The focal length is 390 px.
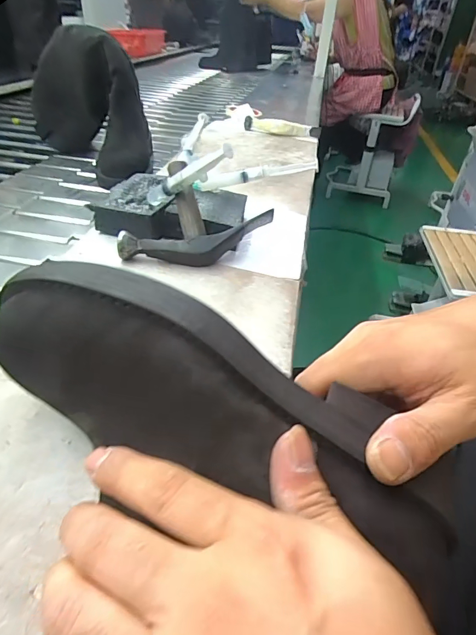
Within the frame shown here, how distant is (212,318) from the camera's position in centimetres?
20.0

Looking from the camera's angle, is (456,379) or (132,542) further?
(456,379)

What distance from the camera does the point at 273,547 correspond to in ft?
0.405

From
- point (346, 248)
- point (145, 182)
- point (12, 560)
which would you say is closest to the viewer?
point (12, 560)

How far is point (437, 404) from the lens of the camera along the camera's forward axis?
7.30 inches

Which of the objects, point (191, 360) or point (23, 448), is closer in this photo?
point (191, 360)

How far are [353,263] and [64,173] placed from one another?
1.535m

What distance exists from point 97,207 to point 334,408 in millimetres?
361

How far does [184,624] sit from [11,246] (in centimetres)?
54.9

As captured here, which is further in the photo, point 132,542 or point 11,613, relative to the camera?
point 11,613

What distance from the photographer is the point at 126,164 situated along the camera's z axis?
2.277ft

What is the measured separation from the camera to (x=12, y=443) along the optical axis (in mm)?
244

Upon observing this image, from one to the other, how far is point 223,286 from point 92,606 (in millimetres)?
299

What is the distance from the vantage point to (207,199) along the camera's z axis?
1.585ft

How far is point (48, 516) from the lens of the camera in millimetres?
213

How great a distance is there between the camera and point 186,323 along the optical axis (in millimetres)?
191

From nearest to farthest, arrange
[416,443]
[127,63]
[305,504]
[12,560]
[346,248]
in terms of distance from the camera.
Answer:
[305,504], [416,443], [12,560], [127,63], [346,248]

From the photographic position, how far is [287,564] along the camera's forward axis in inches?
4.71

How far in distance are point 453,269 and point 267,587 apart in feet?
3.628

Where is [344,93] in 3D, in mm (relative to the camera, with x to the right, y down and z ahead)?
(593, -1242, 2181)

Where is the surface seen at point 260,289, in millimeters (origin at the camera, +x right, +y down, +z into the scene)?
(23, -28, 394)

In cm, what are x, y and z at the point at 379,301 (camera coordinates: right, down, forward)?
(68.8, -7.8, 190.5)

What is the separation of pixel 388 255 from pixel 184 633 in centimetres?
208.0
